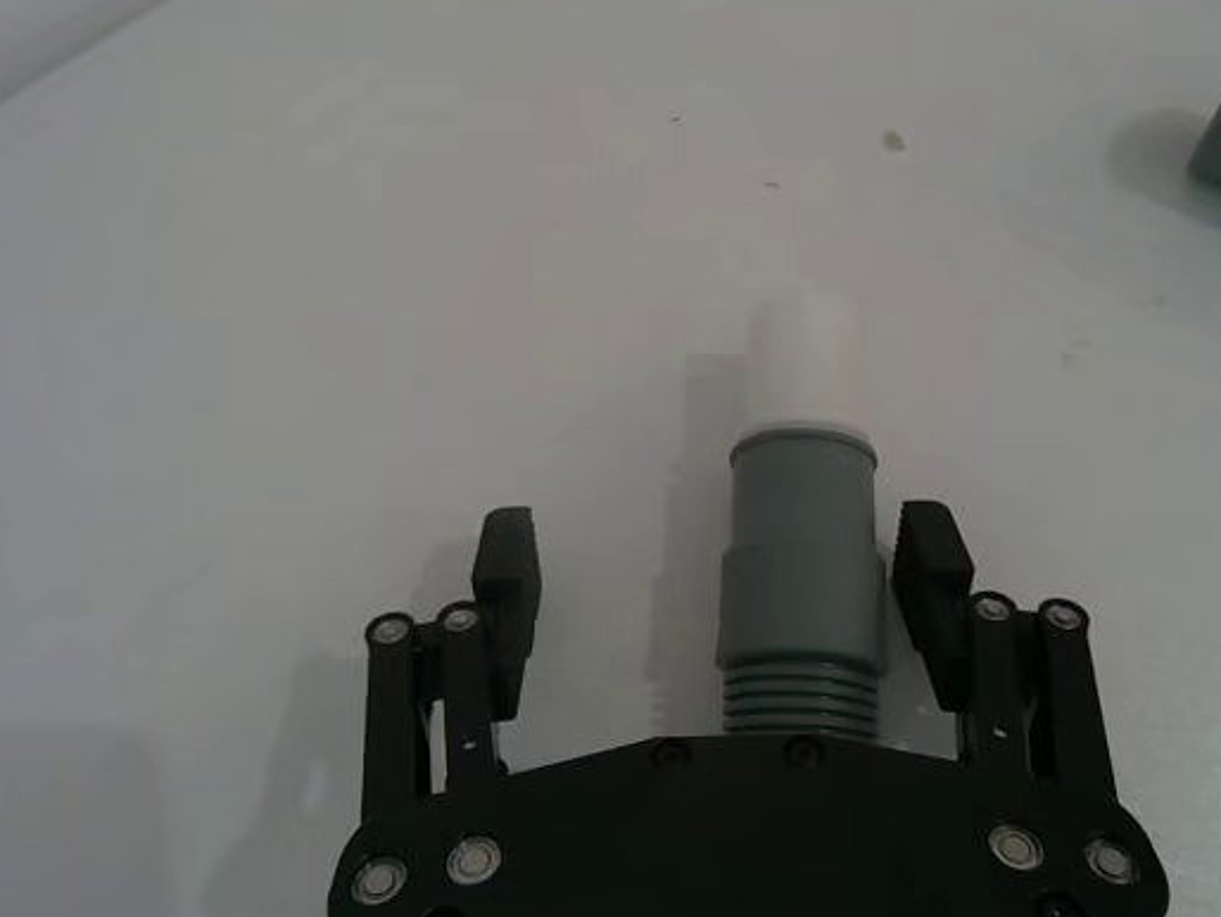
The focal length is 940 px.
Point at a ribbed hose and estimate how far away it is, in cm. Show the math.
Location: (773, 697)
Edge pixels: (724, 694), (878, 703)
Size in pixels = sqrt((878 - 724)^2 + (703 - 694)^2) = 154 px
Physical size ≈ 2.3 cm
Distance from the camera = focal length * physical size / size in pixels = 940 * 2.3 / 154 = 14.0 cm
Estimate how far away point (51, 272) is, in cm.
20.7
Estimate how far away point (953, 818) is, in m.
0.100
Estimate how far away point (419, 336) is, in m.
0.190
